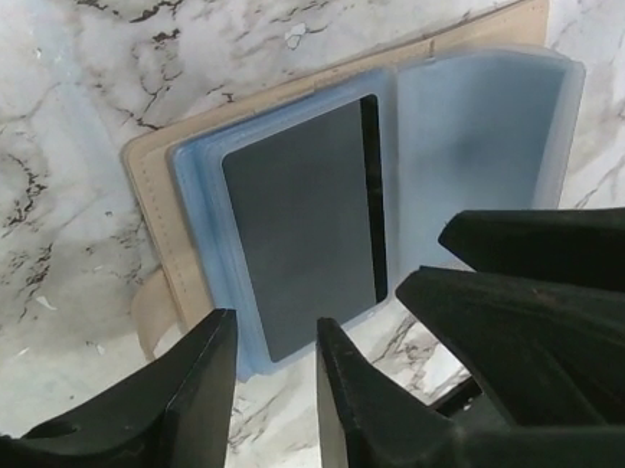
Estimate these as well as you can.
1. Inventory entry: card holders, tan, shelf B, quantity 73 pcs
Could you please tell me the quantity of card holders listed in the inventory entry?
The listed quantity is 73 pcs.
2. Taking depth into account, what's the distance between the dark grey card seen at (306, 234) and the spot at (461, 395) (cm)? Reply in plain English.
Roughly 18.9 centimetres.
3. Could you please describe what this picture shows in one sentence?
An open tan wallet-like holder with translucent bluish plastic sleeves, one holding a dark grey card with a black stripe, lies on a white marble-patterned surface between dark gripper fingers.
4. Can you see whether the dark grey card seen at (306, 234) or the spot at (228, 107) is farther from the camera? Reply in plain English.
The dark grey card seen at (306, 234) lies farther out.
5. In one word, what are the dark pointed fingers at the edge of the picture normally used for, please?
Gripping
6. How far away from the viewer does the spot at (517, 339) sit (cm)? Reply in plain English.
Around 14.0 centimetres.
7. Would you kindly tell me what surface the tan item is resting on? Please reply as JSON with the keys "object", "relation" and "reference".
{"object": "tan item", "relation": "on", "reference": "white marble-patterned surface"}
